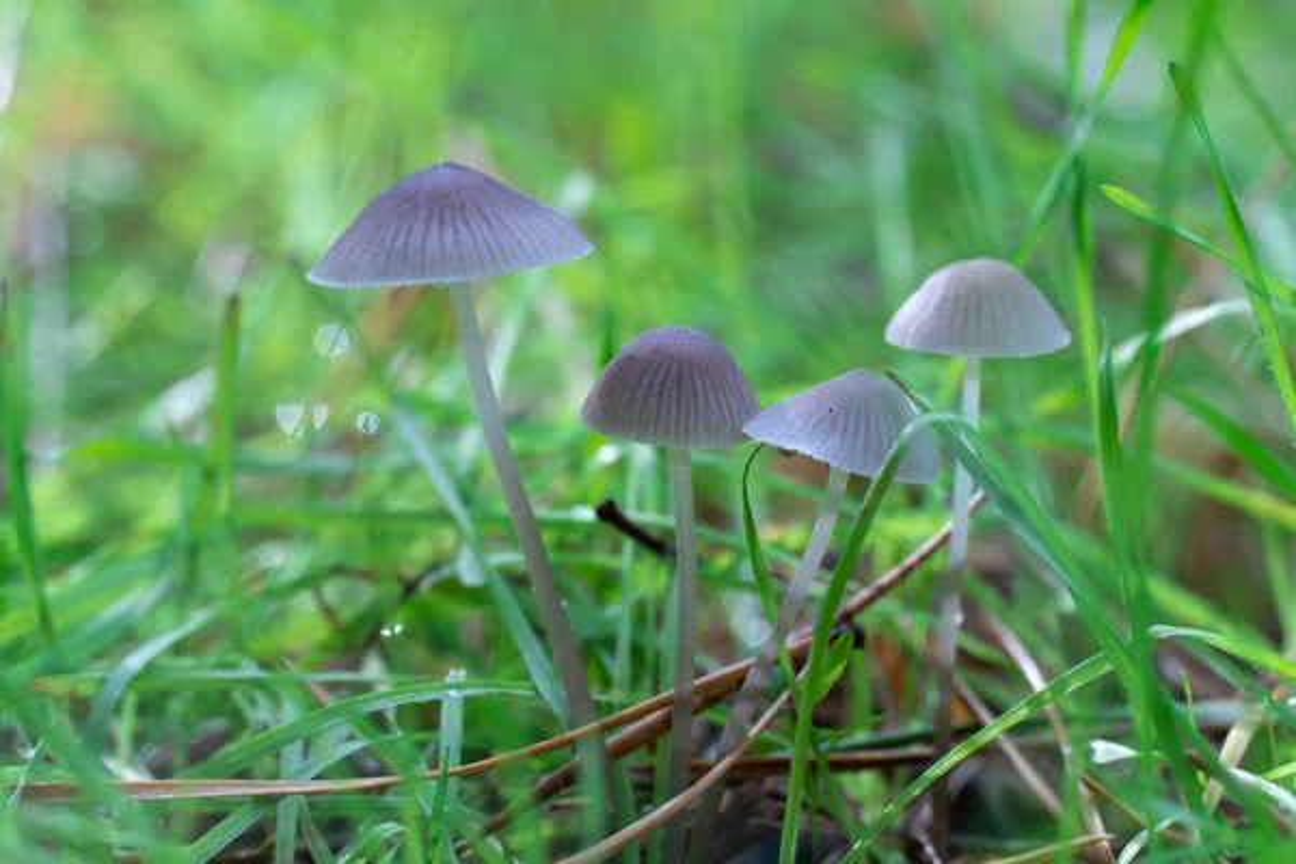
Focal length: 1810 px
Figure out the length of the tall mushroom near 968,333. [cm] 4.5
Planning a pinch grasp on the tall mushroom near 968,333: how wide is it in cm? 1.4
Determine the physical width of the thin white stem near 953,612. [cm] 0.2
Please estimate the real-world length of the thin stalk near 523,521, taking its longest visible dimension. [cm] 4.4
